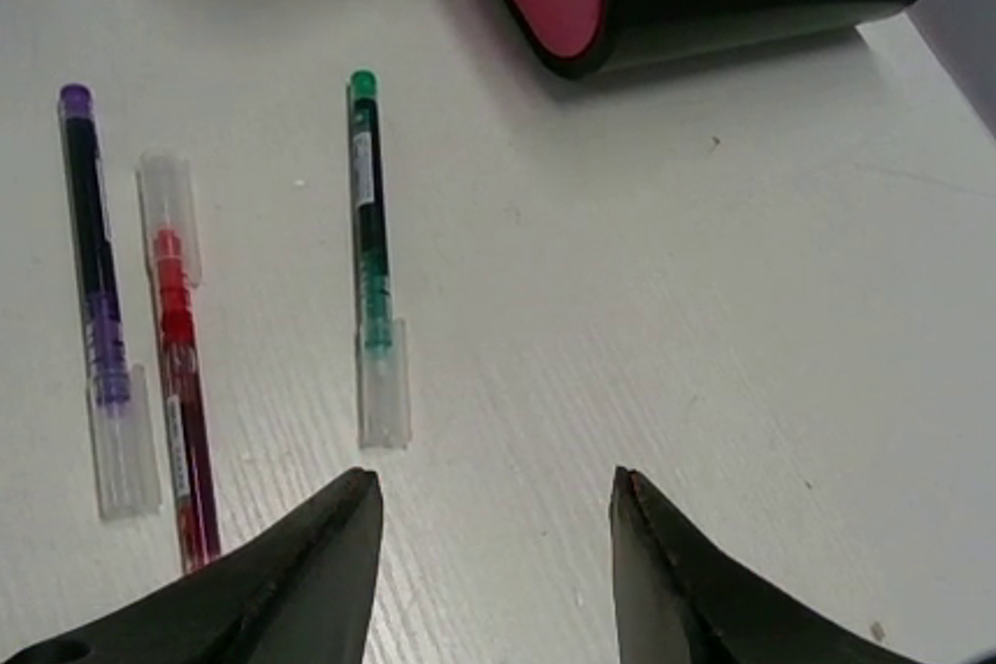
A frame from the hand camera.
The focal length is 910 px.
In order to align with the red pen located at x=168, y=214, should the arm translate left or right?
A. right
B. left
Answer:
B. left
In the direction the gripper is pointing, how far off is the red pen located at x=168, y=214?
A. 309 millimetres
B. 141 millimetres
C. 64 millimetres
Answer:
B. 141 millimetres
